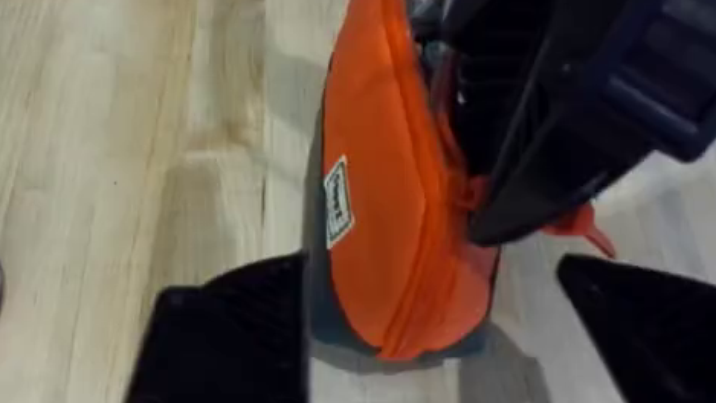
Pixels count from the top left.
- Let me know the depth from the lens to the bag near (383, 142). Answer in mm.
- 213 millimeters
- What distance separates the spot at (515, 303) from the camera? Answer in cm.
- 30.5 centimeters
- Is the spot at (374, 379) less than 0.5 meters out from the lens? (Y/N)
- Y
